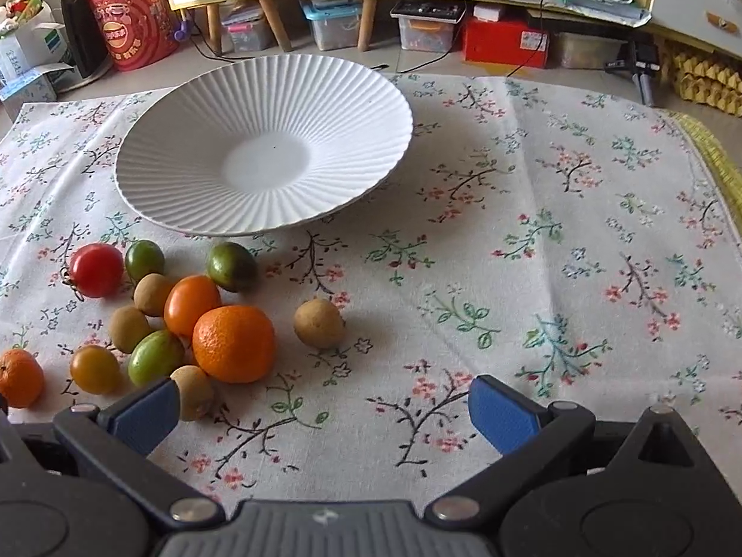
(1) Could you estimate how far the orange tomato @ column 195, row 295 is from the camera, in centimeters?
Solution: I'd estimate 23.1 cm.
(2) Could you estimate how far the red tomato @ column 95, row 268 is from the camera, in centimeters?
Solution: I'd estimate 25.6 cm.
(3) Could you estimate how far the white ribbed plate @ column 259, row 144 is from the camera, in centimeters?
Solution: I'd estimate 33.5 cm.
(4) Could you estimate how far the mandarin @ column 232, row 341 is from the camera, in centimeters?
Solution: I'd estimate 19.8 cm.
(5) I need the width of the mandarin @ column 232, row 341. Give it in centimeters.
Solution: The mandarin @ column 232, row 341: about 4.1 cm.
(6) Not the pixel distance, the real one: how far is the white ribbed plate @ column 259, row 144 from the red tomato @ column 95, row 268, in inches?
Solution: 6.2 in or so.
